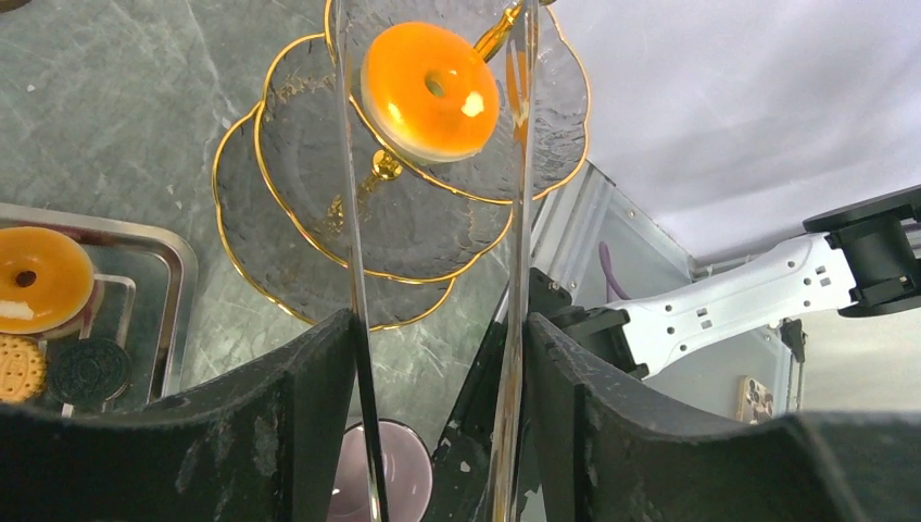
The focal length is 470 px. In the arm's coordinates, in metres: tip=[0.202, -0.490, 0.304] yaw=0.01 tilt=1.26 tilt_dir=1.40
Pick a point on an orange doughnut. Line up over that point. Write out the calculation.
Orange doughnut: at (46, 265)
Where the gripper would land: (283, 380)
Error right in the image: about -0.164 m
Error up in the image: about 0.062 m
Image right, in the arm's axes = (cos(yaw), sin(yaw)) = (cos(0.01), sin(0.01)) = (1.000, 0.010)
Image up, in the arm's axes = (-sin(yaw), cos(yaw)) = (-0.010, 1.000)
Move = error right * image right + error up * image up = -0.164 * (1.000, 0.010) + 0.062 * (-0.010, 1.000) = (-0.165, 0.060) m
Target = tip + move = (0.202, -0.490) + (-0.165, 0.060) = (0.037, -0.430) m
Distance to move = sqrt((-0.165)^2 + 0.060^2) = 0.176 m
Lined up before the move (within 0.02 m)? 0.176 >= 0.02, so no
